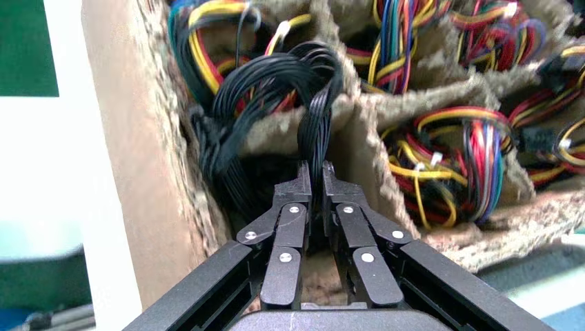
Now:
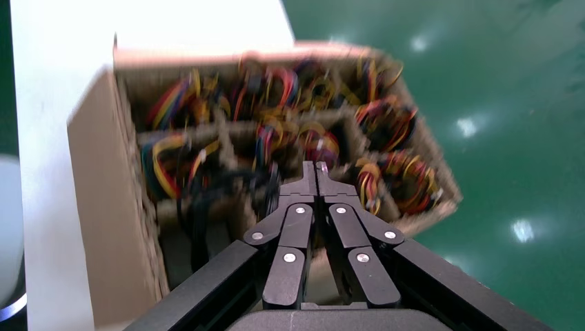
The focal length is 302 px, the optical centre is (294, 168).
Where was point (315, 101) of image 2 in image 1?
out of view
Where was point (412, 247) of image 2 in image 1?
on the gripper
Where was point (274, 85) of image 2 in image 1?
out of view
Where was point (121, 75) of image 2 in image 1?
out of view
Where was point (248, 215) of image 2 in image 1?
[373, 149]
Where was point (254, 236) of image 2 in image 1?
on the gripper
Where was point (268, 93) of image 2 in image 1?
out of view
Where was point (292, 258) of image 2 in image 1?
on the gripper
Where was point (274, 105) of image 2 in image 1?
out of view
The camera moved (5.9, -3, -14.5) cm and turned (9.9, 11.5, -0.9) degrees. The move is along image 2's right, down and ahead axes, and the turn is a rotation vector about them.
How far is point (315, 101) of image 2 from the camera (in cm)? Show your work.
Same point in image 1: out of view, so can't triangulate
Depth by eye ≈ 41.1 cm
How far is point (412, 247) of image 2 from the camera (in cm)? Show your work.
Same point in image 1: it moves with the camera, so can't triangulate
Depth by eye ≈ 9.5 cm
